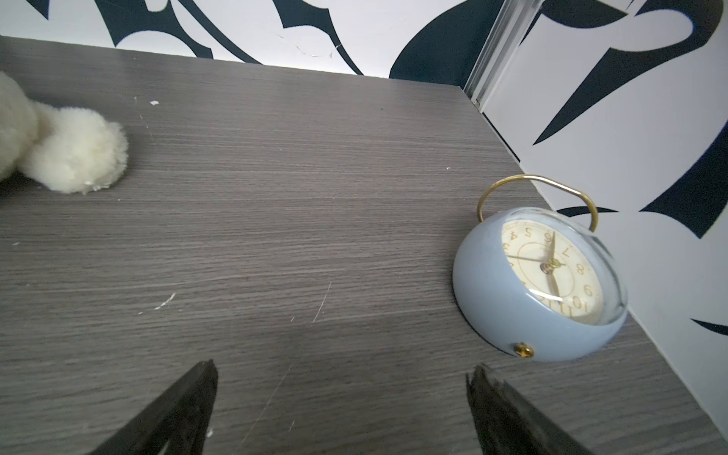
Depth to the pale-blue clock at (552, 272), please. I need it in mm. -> Approx. 147mm.
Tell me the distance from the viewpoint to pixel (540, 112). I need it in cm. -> Approx. 36.4cm.
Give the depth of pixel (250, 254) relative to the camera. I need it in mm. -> Approx. 175mm.
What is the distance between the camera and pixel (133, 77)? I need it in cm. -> Approx. 29.2cm.
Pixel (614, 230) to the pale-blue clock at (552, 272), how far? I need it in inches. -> Approx. 9.0in.
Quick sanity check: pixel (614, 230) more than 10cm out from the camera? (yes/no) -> Yes.
